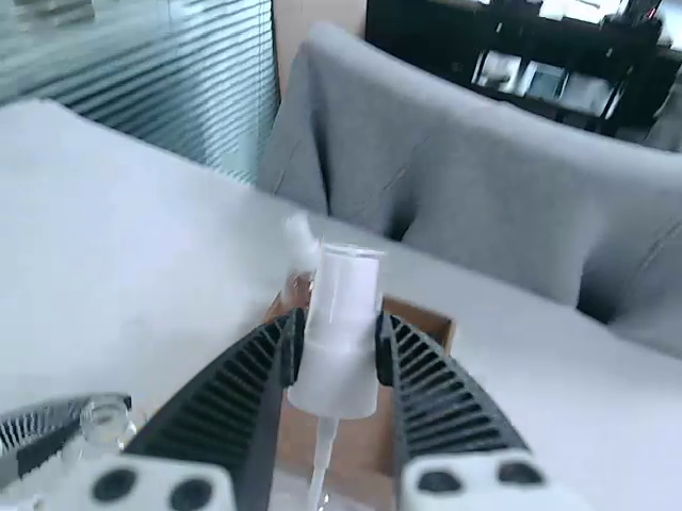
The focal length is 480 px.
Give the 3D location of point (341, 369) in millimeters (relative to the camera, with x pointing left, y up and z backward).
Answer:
(3, -33, -137)

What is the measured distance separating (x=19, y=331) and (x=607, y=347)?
583 millimetres

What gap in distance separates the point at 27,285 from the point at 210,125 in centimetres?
94.7

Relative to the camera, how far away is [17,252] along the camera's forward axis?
0.492 metres

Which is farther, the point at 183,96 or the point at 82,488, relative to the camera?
the point at 183,96

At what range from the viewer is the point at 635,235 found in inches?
18.97

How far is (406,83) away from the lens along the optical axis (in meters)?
0.485

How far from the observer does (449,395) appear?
98 mm

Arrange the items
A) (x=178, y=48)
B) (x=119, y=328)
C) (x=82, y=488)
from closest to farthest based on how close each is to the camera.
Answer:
(x=82, y=488), (x=119, y=328), (x=178, y=48)

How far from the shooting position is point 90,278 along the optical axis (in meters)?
0.476

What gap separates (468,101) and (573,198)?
0.467ft

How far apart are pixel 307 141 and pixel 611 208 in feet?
1.124

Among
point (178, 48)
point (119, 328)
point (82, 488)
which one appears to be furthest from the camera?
point (178, 48)

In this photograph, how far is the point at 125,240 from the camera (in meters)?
0.518

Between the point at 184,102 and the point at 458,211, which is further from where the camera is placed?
the point at 184,102

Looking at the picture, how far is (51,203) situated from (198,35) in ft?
2.599

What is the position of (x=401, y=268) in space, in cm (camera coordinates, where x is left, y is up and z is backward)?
(-6.0, -1.5, -56.5)

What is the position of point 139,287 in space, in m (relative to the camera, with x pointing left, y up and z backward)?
(0.208, -0.032, -0.475)

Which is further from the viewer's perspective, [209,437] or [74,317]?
[74,317]

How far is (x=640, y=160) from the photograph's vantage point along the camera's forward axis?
0.444 meters

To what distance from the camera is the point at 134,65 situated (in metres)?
1.030

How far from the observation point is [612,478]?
42.5cm

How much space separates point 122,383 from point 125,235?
187 millimetres
